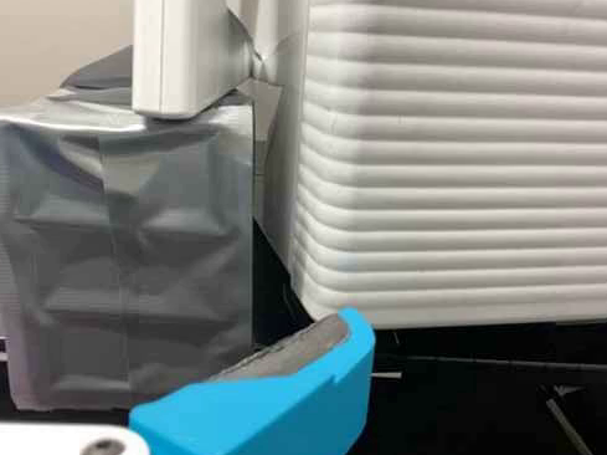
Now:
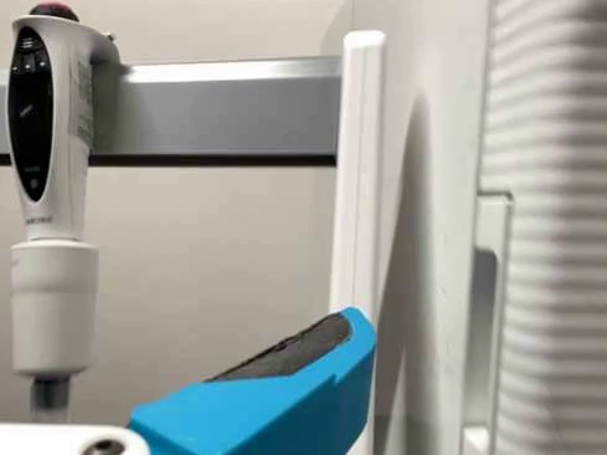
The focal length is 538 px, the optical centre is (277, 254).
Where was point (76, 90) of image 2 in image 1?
out of view
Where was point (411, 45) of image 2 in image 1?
out of view
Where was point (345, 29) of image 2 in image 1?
out of view
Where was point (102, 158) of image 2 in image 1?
out of view
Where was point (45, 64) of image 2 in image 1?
out of view
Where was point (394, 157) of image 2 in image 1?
out of view
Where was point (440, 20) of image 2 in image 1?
out of view
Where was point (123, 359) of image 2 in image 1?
[17, 87]
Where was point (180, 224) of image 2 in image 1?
out of view
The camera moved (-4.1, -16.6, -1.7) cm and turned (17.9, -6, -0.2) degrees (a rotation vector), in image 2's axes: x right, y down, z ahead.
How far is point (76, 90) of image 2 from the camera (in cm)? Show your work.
Same point in image 1: out of view, so can't triangulate
Depth by eye ≈ 25.0 cm
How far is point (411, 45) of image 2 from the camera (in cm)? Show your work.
Same point in image 1: out of view, so can't triangulate
Depth by eye ≈ 27.9 cm
